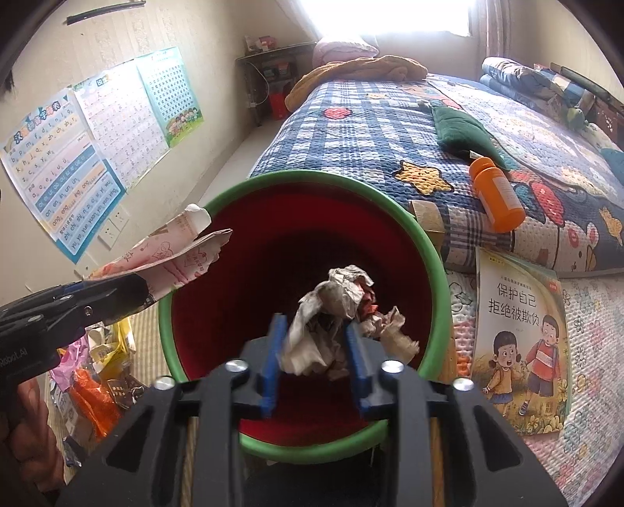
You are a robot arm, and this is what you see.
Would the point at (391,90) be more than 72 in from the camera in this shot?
Nope.
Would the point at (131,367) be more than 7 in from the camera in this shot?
Yep.
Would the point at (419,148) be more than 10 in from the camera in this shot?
Yep.
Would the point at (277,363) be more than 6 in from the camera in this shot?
Nope.
